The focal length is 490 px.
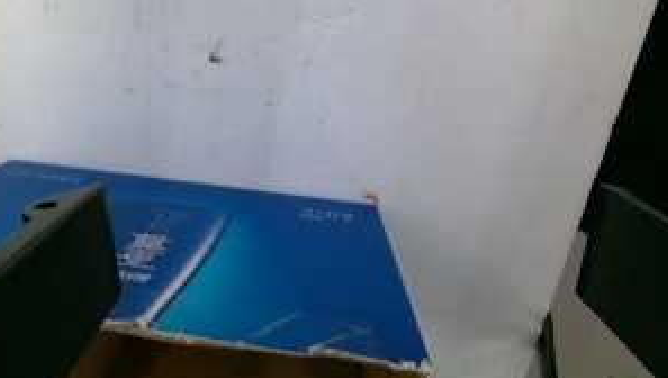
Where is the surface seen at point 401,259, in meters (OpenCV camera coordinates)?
(0.047, 0.050, 0.348)

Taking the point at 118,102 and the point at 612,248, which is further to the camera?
the point at 118,102

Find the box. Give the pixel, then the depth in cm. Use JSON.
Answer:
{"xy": [255, 264], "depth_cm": 22.7}

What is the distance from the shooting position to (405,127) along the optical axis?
0.317 metres

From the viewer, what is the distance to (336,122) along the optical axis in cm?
31.3

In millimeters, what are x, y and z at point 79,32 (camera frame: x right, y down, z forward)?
(-153, -94, 285)

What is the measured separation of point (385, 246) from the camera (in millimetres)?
269

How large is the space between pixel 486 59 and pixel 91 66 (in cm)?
24.3

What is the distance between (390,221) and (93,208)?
26.5 cm

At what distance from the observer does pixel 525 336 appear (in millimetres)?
376

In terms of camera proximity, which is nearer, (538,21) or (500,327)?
(538,21)

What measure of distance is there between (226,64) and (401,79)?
0.356ft

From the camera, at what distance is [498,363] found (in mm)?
383

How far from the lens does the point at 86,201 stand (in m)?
0.083

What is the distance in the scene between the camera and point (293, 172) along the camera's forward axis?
0.322 metres

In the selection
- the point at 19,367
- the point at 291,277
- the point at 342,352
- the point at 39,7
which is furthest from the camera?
the point at 39,7

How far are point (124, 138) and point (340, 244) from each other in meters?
0.158

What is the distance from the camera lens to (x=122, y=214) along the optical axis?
254 mm
